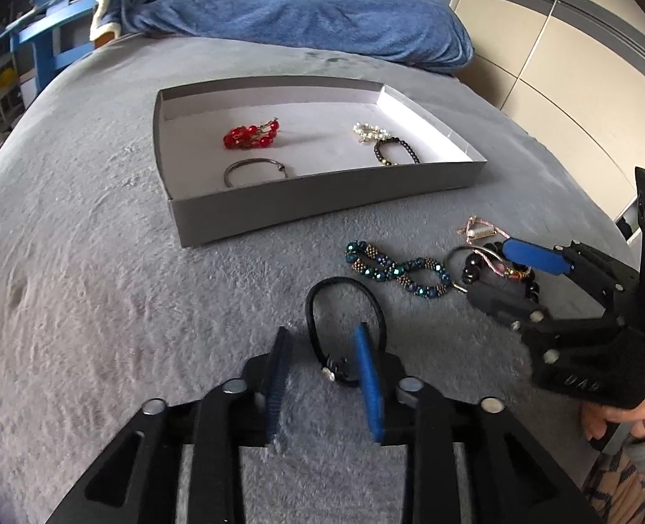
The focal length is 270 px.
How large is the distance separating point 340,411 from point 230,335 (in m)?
0.062

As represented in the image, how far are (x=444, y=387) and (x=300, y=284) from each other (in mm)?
97

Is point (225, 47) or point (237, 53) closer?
point (237, 53)

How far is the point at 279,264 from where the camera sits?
0.152 meters

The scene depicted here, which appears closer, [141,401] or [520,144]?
[141,401]

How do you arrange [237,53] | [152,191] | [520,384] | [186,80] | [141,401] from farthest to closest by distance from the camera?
[237,53] > [186,80] > [152,191] > [520,384] > [141,401]

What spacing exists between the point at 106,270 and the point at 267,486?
0.458 ft

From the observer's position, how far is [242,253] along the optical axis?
150 millimetres

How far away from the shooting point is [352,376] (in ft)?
0.400

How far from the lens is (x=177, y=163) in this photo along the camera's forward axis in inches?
7.25

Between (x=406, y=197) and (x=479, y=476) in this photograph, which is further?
(x=406, y=197)

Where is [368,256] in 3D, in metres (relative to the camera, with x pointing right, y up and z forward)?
(0.028, 0.004, 0.167)

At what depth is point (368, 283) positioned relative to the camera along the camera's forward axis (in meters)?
0.157

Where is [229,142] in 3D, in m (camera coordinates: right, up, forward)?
(-0.077, 0.099, 0.203)

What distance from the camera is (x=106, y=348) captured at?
0.098 meters

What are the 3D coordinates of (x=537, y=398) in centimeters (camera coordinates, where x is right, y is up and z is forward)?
(14.5, -9.2, 12.5)

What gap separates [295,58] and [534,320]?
0.593 metres

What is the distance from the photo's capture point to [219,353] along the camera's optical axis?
115mm

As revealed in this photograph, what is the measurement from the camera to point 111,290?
0.382ft

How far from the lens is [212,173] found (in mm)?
184

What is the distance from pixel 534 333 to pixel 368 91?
348 millimetres

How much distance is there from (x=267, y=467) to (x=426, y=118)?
1.199 ft

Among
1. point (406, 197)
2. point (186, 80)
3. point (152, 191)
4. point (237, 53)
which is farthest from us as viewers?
point (237, 53)
